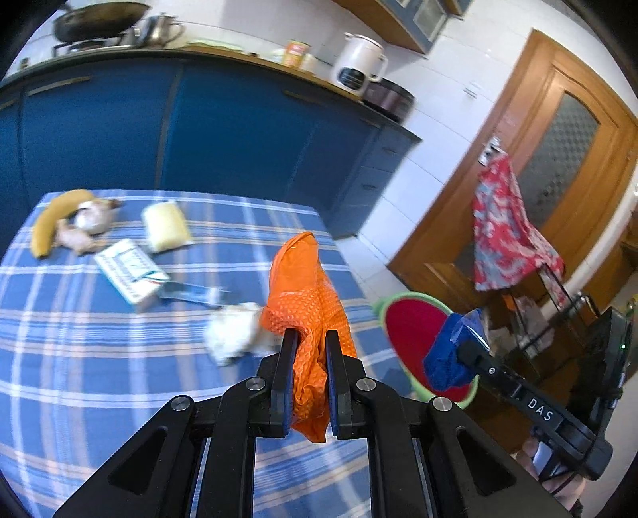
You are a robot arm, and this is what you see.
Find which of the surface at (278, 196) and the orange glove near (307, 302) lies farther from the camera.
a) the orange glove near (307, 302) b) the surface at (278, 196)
b
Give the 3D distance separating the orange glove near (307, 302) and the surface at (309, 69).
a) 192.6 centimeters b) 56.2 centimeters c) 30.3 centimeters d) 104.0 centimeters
d
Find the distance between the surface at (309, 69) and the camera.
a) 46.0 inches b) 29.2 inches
b
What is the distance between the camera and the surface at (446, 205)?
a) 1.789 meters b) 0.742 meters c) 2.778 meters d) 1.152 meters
d
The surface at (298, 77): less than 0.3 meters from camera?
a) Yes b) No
b
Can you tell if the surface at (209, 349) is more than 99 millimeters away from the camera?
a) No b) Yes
b
